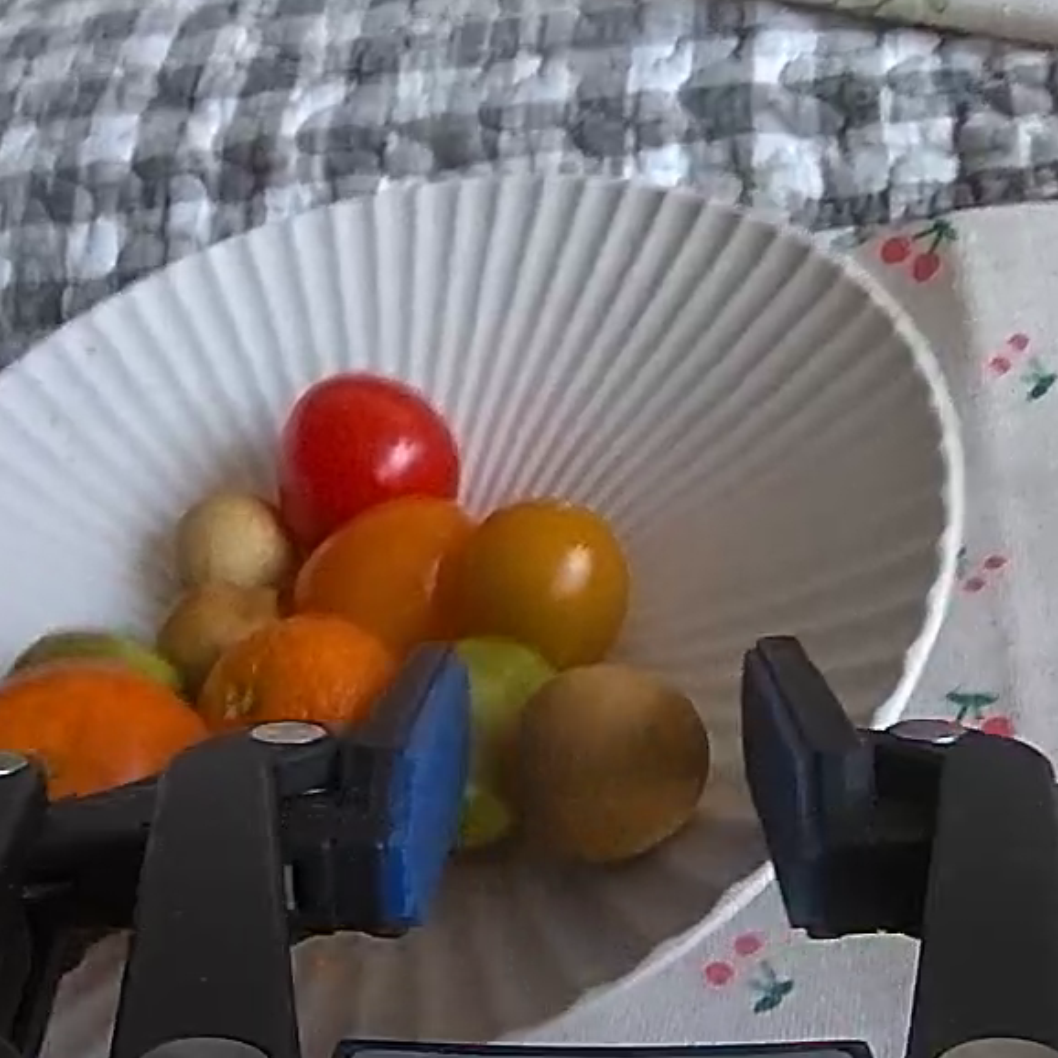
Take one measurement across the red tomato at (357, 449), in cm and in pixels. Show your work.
Physical size ≈ 3.4 cm
Edge pixels: (281, 476), (442, 420)
Size in pixels = √((442 − 281)² + (476 − 420)²) = 170 px
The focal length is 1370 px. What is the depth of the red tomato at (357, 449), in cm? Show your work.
Depth = focal length × physical size / size in pixels = 1370 × 3.4 / 170 = 27.4 cm
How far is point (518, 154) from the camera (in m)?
0.332
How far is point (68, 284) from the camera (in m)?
0.356
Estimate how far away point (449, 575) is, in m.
0.233
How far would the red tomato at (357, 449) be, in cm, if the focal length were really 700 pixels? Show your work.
Depth = focal length × physical size / size in pixels = 700 × 3.4 / 170 = 14.0 cm
